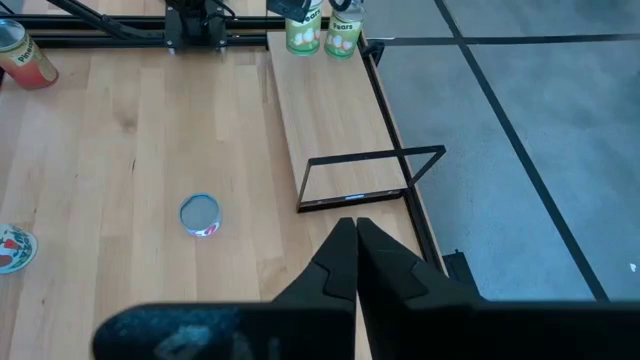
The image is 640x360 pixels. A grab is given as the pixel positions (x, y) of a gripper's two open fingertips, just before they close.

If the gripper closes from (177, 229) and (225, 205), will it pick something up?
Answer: Yes

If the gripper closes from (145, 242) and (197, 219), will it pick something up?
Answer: No

